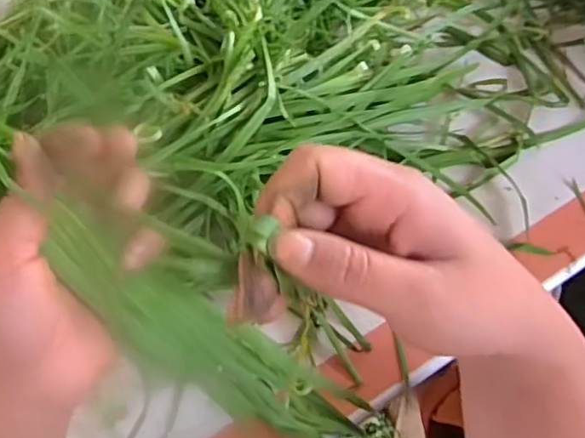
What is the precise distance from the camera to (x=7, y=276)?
234 mm

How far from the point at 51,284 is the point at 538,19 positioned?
44.3 centimetres

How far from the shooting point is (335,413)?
0.349 meters

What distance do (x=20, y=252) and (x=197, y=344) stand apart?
96 mm

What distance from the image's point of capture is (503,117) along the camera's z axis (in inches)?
18.23

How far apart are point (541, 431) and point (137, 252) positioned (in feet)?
0.617

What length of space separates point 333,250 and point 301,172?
32 mm

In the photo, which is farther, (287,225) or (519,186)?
(519,186)

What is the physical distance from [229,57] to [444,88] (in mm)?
178

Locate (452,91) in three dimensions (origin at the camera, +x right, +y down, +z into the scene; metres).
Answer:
(0.121, -0.097, 0.481)

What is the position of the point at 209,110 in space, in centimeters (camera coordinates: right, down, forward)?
(-5.3, -6.9, 38.9)

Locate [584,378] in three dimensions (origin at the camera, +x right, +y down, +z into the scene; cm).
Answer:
(12.1, 6.6, 26.3)

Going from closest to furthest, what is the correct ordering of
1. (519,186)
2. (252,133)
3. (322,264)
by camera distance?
(322,264) → (252,133) → (519,186)

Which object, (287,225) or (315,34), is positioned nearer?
(287,225)

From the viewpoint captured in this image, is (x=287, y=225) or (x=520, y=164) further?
(x=520, y=164)

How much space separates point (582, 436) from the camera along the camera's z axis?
266 mm

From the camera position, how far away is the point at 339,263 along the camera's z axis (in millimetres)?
216

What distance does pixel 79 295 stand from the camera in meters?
0.265

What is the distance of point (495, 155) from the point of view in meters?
0.439

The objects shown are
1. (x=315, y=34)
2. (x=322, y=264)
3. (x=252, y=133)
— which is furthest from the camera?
(x=315, y=34)

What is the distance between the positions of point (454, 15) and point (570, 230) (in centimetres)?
20.9

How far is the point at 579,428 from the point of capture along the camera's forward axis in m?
0.265

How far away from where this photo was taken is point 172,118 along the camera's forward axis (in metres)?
0.388
